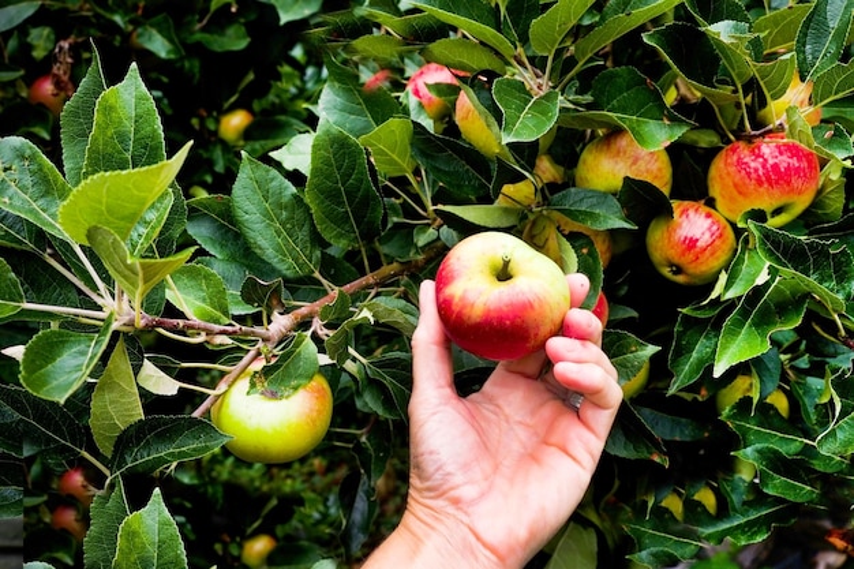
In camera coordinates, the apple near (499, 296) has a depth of 63.5 cm.
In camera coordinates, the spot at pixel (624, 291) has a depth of 75.6 cm.
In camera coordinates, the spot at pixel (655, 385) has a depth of 78.0 cm.
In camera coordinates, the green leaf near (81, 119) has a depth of 61.9 cm.
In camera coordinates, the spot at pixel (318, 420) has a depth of 67.6 cm.
